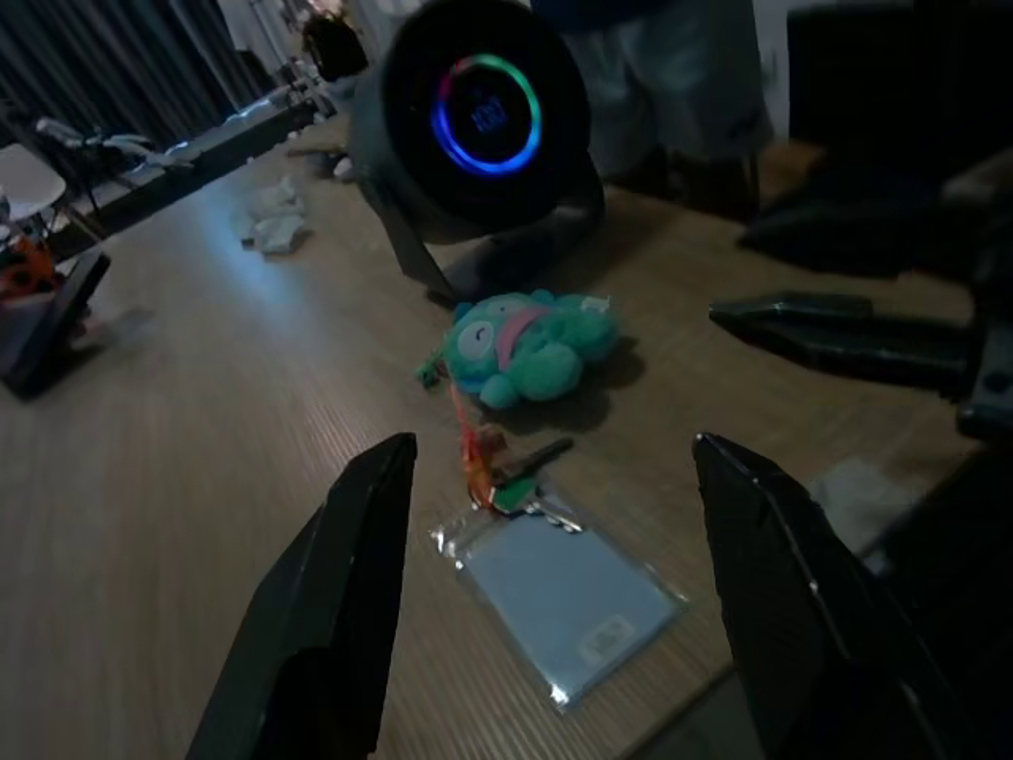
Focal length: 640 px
The real-world length of the teal plush comes to approximately 102 mm.
